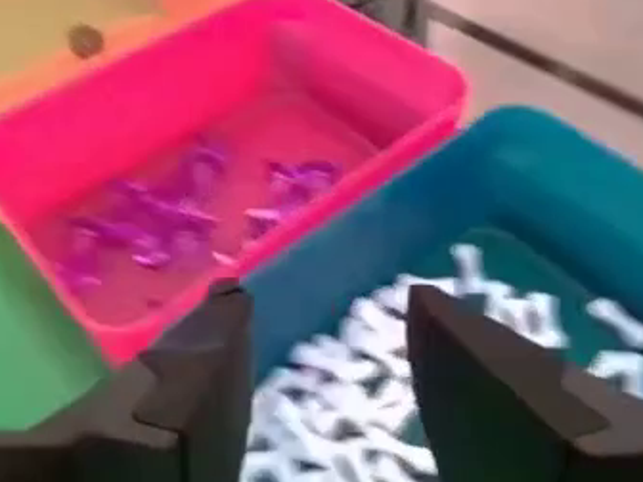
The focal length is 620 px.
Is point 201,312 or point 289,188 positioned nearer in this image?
point 201,312

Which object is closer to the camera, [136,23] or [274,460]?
[274,460]

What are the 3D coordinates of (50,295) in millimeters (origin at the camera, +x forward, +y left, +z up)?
(270, 121, -24)

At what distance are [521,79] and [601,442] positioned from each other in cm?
174.6

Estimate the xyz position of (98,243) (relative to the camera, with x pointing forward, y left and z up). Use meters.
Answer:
(0.276, 0.102, -0.001)

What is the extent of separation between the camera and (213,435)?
72 mm

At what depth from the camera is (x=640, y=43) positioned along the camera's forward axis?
68.55 inches

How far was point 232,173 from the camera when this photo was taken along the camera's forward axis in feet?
1.007

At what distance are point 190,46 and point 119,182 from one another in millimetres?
74

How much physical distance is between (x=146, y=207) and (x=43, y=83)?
5.45 inches

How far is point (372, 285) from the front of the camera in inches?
10.20

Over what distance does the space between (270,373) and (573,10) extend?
6.323ft

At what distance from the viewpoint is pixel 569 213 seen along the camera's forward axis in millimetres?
259

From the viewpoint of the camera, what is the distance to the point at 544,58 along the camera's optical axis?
66.09 inches

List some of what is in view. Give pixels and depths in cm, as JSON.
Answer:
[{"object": "orange bin", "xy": [2, 29], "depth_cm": 33.9}, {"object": "pink bin", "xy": [230, 106], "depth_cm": 32.8}]

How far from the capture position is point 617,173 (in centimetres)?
23.7

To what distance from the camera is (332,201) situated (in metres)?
0.224

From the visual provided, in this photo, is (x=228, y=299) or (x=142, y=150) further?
(x=142, y=150)
